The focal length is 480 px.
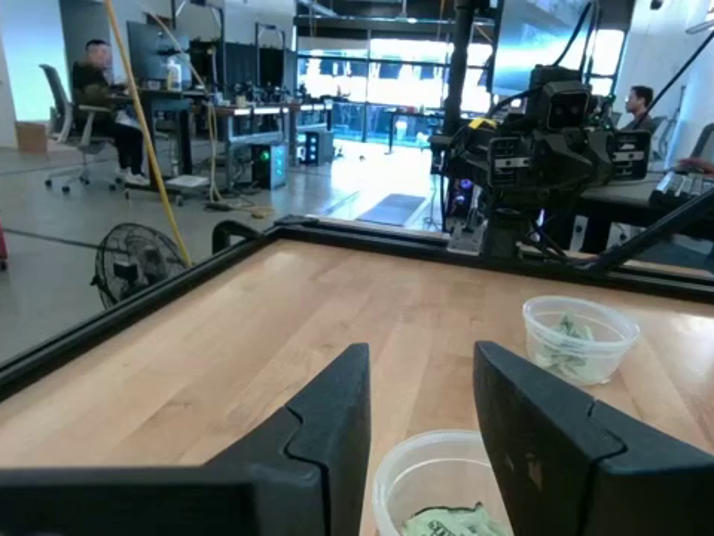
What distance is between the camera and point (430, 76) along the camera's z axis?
4.49 m

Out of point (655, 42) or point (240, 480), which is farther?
point (655, 42)

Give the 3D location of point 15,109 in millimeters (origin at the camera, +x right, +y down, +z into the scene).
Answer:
(-3614, -1679, 5202)

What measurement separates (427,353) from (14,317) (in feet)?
8.21

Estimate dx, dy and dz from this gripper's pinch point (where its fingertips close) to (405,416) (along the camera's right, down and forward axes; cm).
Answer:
(2.5, 9.8, 27.5)

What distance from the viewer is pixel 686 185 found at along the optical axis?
3.650ft

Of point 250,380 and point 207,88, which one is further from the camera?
point 207,88

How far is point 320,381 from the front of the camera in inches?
3.33

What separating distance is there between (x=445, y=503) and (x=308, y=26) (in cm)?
513.4

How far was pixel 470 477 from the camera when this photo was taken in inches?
11.16

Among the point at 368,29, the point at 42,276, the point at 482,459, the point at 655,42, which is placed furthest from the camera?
the point at 368,29

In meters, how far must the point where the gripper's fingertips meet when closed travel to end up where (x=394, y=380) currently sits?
0.33

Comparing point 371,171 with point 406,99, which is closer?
point 406,99

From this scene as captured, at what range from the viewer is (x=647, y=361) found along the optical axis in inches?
19.12

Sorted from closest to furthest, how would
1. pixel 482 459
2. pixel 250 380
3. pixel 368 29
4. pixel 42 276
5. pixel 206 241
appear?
pixel 482 459, pixel 250 380, pixel 42 276, pixel 206 241, pixel 368 29

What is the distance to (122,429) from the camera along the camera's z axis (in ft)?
1.15

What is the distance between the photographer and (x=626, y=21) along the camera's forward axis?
3964 millimetres

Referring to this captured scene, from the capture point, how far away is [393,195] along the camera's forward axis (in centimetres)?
450.6

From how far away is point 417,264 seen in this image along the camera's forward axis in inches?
29.17

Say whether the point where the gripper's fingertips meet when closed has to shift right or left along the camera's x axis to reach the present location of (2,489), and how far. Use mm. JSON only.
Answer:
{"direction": "left", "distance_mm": 40}

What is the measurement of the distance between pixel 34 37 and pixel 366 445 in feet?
21.42

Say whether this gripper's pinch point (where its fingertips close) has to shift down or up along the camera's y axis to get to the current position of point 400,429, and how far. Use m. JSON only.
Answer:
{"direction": "down", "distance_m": 0.104}

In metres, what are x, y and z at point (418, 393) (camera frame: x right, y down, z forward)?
(0.054, 0.109, 0.414)

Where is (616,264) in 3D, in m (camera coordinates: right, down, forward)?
(0.387, -0.006, 0.701)

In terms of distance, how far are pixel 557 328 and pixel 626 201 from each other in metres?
0.76

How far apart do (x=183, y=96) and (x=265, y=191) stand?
1046 millimetres

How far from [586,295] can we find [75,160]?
6.11 m
